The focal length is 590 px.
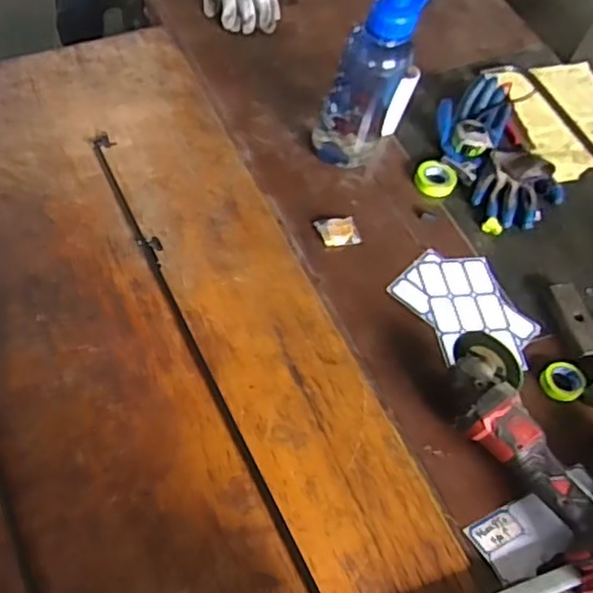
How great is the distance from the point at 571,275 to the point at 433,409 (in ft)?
1.22

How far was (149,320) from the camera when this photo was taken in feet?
2.88

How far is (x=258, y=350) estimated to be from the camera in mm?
880

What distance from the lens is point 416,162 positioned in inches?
46.12

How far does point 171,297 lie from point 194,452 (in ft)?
0.84

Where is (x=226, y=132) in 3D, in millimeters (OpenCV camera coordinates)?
(-139, -275, 1143)

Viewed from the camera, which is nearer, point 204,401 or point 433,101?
point 204,401

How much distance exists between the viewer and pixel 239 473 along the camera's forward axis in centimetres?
76.3

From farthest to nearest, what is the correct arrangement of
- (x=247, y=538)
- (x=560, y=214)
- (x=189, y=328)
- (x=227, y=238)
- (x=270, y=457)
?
(x=560, y=214), (x=227, y=238), (x=189, y=328), (x=270, y=457), (x=247, y=538)

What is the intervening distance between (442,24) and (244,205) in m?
0.83

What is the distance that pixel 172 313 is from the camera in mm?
891

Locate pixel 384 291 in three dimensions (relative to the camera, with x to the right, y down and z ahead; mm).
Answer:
(122, 5, 995)

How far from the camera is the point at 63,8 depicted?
1.96 m

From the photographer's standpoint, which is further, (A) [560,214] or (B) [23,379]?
(A) [560,214]

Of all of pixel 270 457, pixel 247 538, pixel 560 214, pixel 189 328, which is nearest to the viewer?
pixel 247 538

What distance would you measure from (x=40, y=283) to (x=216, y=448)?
0.39 m

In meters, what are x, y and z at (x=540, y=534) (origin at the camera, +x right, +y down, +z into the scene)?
(0.305, 0.310, 0.796)

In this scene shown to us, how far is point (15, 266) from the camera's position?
899 millimetres

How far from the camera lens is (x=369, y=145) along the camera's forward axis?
116.6 centimetres

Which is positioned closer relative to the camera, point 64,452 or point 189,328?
point 64,452

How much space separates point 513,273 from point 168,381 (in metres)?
0.60

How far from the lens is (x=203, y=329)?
34.85 inches

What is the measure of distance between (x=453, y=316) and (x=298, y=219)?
287 mm
